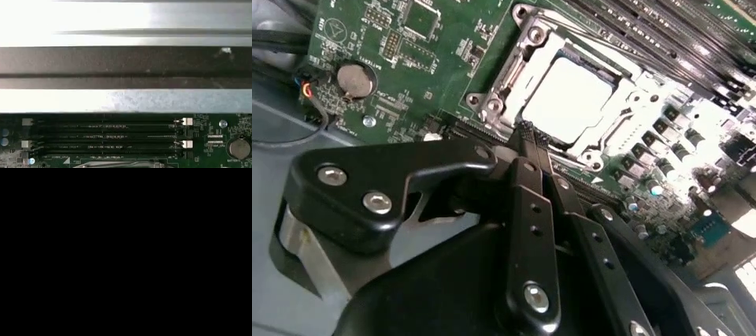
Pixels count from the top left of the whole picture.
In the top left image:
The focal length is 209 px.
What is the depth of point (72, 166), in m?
0.205
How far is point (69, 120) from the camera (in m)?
0.206
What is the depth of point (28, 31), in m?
0.231
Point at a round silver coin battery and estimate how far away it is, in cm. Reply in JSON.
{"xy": [238, 148], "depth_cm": 20.0}
